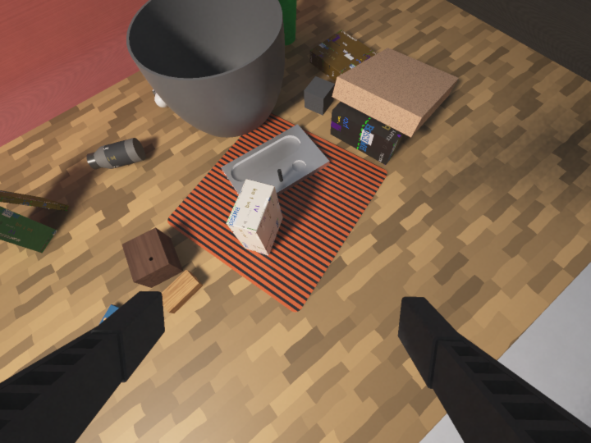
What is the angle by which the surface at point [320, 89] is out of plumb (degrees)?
90
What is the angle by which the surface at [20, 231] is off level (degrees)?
90
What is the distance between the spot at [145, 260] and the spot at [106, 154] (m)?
0.231
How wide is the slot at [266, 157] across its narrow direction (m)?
0.042
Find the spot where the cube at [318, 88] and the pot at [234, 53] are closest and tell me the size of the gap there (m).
0.043
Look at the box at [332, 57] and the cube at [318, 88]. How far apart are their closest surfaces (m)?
0.039
